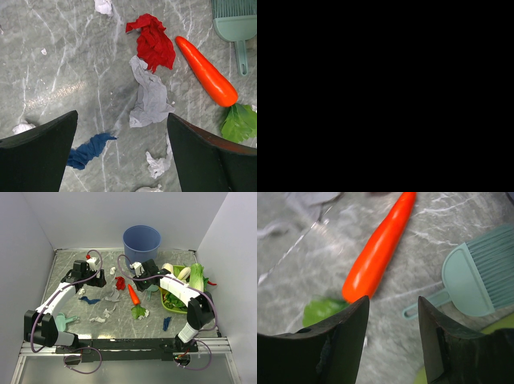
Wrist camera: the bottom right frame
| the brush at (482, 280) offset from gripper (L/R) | 13.1 cm to the right |
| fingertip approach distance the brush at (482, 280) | 8.3 cm |
